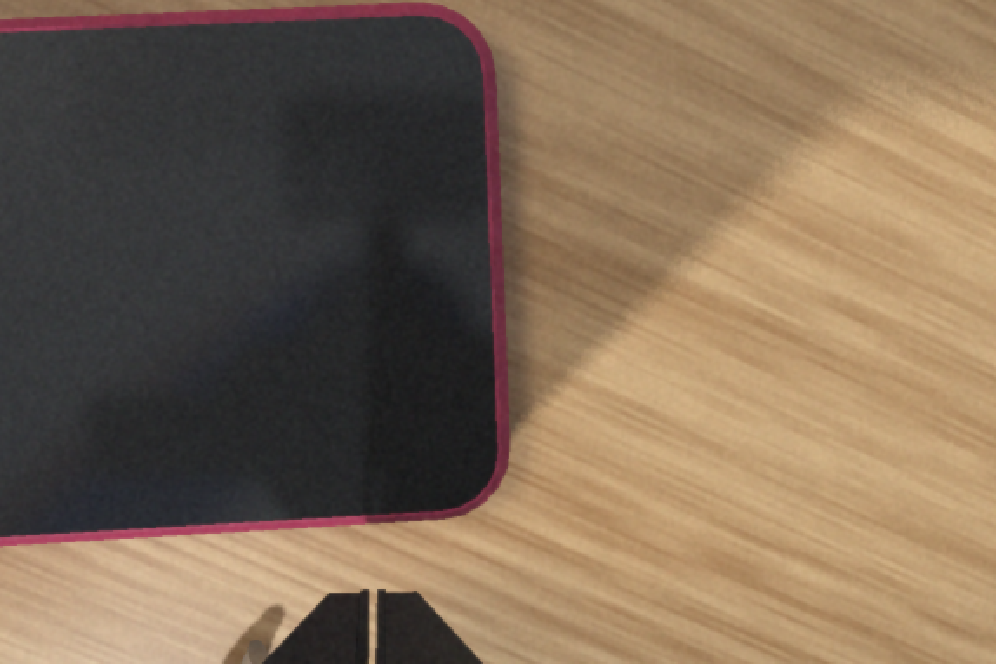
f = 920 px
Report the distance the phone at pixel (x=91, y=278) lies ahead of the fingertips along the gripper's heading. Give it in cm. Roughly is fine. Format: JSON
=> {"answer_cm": 1}
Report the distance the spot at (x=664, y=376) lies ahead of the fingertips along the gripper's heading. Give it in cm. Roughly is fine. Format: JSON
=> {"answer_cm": 2}
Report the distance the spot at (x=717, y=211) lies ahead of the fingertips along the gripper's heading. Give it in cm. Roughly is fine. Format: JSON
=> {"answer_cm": 2}
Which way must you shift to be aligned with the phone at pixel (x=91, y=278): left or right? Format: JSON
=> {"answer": "left"}
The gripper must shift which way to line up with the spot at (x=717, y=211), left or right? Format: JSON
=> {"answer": "right"}
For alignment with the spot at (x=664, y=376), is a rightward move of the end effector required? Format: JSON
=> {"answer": true}
